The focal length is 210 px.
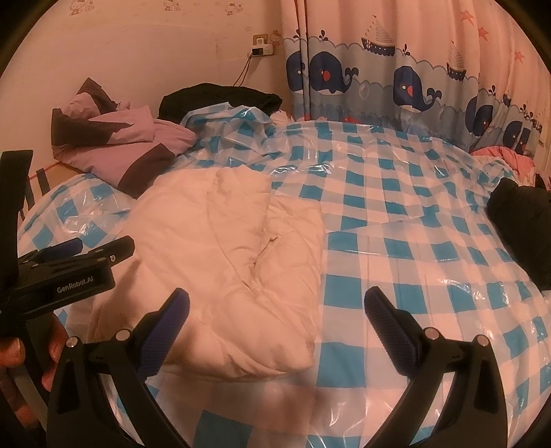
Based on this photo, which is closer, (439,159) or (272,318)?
(272,318)

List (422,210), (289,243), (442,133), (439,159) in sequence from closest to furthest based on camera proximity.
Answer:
(289,243) < (422,210) < (439,159) < (442,133)

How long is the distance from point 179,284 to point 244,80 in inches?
50.25

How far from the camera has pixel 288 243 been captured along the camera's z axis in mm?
273

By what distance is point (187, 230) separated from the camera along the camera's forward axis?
8.72 inches

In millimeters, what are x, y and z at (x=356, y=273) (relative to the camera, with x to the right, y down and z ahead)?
(129, 70, 319)

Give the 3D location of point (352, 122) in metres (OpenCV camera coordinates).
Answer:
(0.382, -0.537, 0.914)

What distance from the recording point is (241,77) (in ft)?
3.330

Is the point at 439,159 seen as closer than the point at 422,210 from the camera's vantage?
No

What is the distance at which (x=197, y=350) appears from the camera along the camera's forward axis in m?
0.149

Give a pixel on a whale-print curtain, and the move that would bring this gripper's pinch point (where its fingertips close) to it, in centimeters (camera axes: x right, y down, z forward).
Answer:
(396, 79), offset (54.9, -72.4, 54.0)

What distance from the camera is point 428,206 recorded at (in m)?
0.473

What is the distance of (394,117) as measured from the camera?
797mm

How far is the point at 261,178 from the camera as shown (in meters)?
0.288

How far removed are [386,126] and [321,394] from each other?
110.8 cm

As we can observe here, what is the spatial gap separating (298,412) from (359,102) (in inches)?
44.29

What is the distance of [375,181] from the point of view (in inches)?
22.77

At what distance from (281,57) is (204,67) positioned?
0.456 meters
